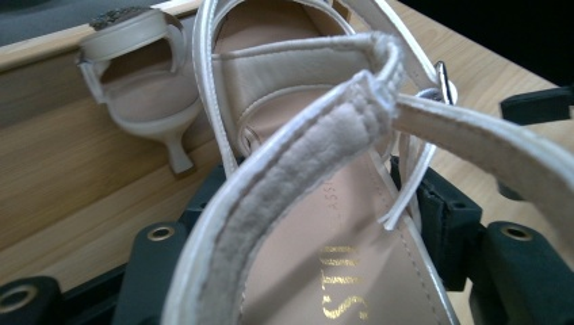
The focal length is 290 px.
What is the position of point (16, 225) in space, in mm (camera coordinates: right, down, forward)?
(-179, 42, 193)

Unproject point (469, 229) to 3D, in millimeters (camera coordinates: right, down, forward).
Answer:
(44, 16, 71)

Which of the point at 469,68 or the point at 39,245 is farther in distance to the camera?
the point at 469,68

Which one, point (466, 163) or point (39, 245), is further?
point (466, 163)

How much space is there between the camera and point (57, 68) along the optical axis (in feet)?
0.93

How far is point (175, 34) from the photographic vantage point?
208 millimetres

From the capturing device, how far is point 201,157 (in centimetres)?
23.1

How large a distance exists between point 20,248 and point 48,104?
13.6cm

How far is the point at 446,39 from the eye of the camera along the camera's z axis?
0.37 meters

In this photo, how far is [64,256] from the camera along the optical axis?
0.615 ft

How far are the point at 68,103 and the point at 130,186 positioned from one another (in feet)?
0.38

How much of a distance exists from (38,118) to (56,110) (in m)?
0.01

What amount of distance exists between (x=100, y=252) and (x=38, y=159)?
0.10 m

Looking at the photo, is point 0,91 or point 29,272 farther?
point 0,91

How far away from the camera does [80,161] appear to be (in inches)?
8.86

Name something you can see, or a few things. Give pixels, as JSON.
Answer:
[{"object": "beige insole", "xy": [352, 224]}]

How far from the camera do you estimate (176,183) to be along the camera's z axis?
0.22 meters

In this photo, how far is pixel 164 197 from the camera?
0.22 m
